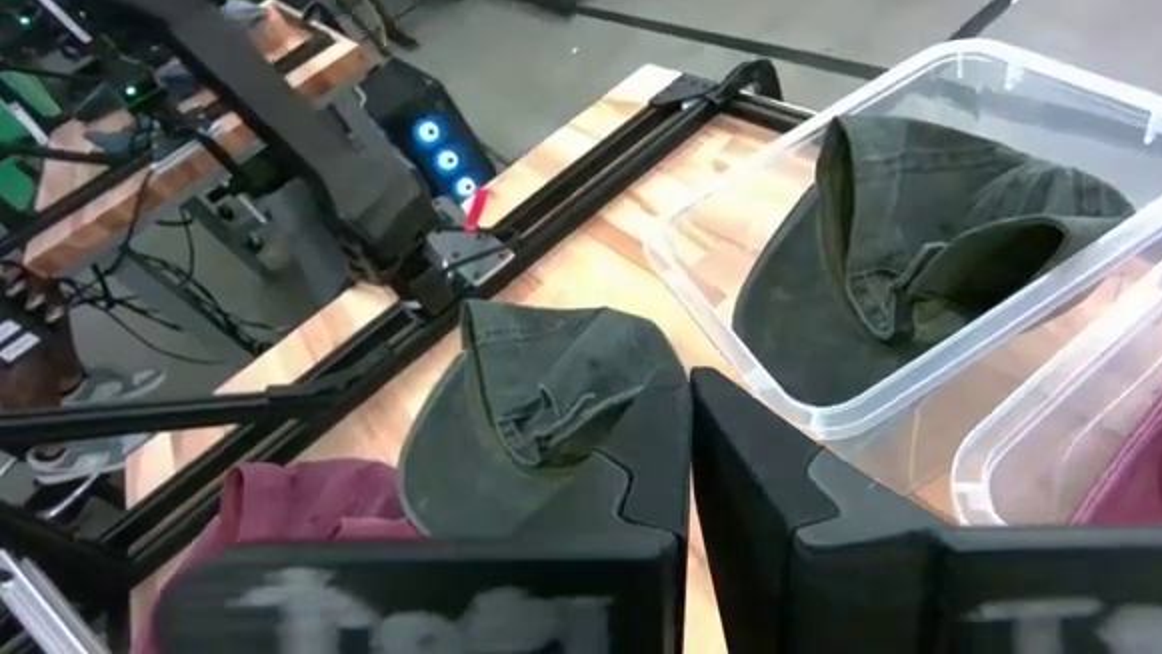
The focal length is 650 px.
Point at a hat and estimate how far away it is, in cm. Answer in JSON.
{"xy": [553, 367], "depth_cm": 50.6}
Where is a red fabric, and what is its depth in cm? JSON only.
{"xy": [313, 501], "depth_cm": 52.1}
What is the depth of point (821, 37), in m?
2.441
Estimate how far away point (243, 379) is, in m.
0.713
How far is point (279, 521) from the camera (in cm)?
50.4
